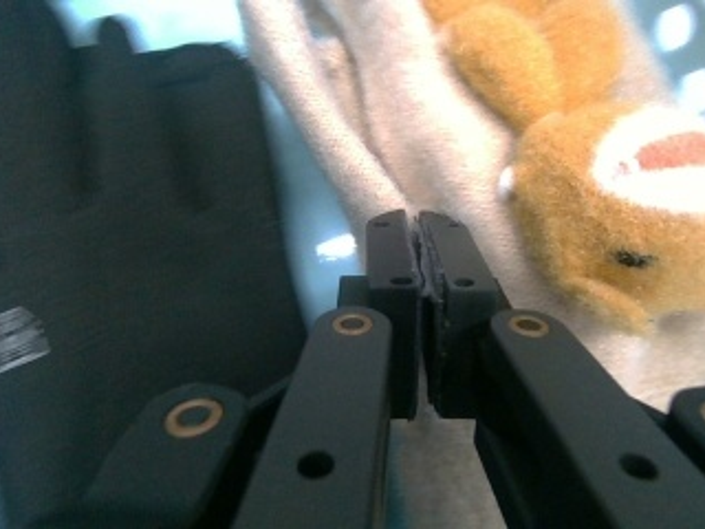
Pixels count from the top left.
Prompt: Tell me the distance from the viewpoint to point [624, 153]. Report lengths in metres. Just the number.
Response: 0.07

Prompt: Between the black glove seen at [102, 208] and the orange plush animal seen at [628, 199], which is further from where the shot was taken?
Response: black glove

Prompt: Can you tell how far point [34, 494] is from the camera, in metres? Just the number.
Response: 0.11

